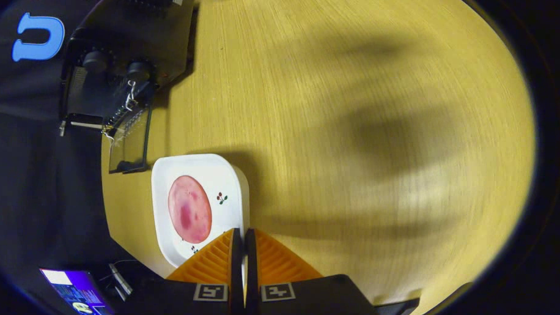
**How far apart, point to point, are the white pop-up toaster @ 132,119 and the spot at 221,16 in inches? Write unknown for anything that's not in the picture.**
unknown

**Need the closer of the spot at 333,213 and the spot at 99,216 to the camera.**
the spot at 333,213

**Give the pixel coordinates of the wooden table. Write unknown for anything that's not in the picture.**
340,105

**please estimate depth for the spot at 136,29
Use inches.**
6.1 inches

